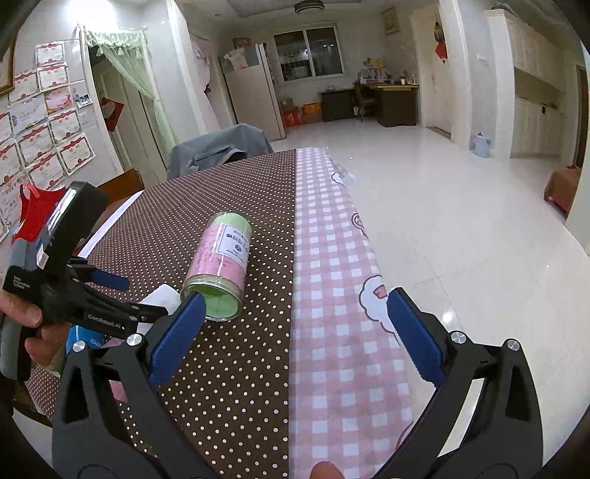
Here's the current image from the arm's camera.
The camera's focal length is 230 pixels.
1. What's the camera's distance to the spot at [227, 94]? Spell it out.
Three hundred seven centimetres
2. Find the distance between the spot at [433, 84] and the camera. Spell it out.
Two hundred sixty centimetres
3. Give me the depth of the spot at [306, 300]. Spell it out.
Twenty-four centimetres
4. How far back from the lens is the spot at [453, 73]? Spell it out.
One hundred eighty-four centimetres
5. How far away from the viewer does the spot at [482, 209] sit? Spell it out.
One hundred thirty centimetres
6. What depth does the camera see the spot at [128, 77] at? Spell it out.
One hundred twenty-two centimetres
7. For the log: distance between the spot at [306, 300] and the spot at [128, 77]? Spell it out.
Two hundred twenty-three centimetres
